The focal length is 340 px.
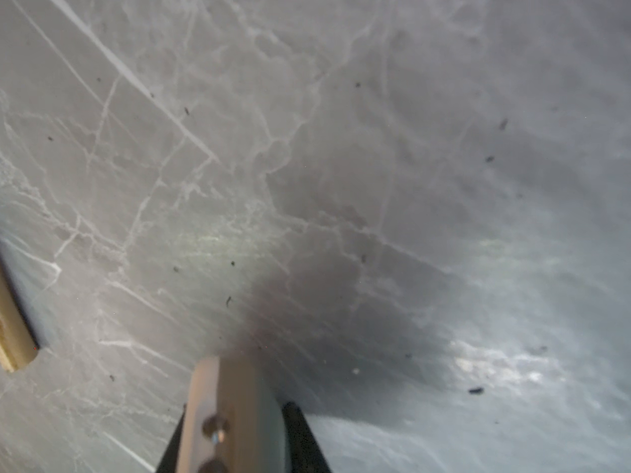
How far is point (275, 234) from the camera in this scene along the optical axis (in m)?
0.087

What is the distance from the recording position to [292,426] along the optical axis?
0.271 ft

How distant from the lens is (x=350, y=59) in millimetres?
73

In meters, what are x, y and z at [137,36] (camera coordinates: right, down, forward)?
(-0.043, -0.046, 0.075)

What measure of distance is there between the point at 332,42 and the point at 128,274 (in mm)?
82

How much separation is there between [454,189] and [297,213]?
0.034 meters

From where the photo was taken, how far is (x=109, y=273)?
0.097 m

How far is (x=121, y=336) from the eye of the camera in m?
0.104

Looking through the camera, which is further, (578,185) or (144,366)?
(144,366)

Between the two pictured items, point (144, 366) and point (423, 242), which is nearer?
point (423, 242)

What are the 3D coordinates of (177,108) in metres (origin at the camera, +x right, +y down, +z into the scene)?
(-0.035, -0.030, 0.079)

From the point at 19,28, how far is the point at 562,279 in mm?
144

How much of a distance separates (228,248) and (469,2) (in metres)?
0.070

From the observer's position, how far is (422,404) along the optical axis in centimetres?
9.6

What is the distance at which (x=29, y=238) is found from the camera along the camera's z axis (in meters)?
0.097

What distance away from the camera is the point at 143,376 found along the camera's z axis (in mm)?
108

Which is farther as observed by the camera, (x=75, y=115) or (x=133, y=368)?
(x=133, y=368)

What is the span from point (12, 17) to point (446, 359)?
14.1 cm

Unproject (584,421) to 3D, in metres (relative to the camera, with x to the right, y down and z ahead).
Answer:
(0.058, 0.039, 0.092)

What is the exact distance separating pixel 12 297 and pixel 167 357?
0.218 ft

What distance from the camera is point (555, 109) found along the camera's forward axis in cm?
7.3
